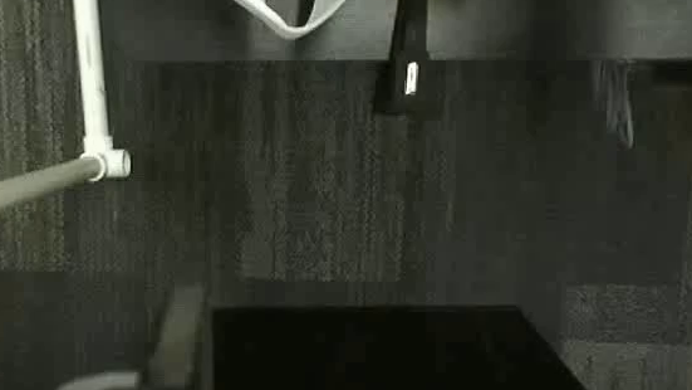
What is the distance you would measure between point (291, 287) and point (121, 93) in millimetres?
382

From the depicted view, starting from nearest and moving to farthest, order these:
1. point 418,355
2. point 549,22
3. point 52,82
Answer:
point 549,22
point 418,355
point 52,82

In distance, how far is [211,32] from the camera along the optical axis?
0.55 m

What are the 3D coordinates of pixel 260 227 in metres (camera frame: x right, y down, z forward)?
(-0.129, 0.049, 1.376)

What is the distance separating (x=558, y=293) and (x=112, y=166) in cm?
68.6

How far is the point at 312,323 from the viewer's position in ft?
4.27

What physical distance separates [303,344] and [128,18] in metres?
0.72

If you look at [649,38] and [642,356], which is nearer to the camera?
[649,38]

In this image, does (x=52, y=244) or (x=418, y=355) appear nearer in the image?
(x=418, y=355)

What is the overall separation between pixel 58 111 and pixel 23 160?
9.3 centimetres

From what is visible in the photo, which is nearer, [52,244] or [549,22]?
[549,22]

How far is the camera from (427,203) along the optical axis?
1375mm

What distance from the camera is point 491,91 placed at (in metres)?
1.35

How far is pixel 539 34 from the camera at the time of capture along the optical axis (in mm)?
551

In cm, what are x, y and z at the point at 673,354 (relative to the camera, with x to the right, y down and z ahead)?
(49.5, 24.2, 141.7)

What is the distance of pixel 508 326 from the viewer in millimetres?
1288

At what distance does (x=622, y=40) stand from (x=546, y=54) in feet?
0.14

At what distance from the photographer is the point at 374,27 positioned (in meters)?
0.55

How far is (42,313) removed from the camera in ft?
4.55

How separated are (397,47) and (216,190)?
2.830ft

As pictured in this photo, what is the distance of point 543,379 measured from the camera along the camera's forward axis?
108.0 centimetres

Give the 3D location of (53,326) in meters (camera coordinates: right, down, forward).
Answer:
(-0.453, 0.203, 1.391)

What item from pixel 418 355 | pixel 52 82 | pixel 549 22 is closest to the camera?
pixel 549 22
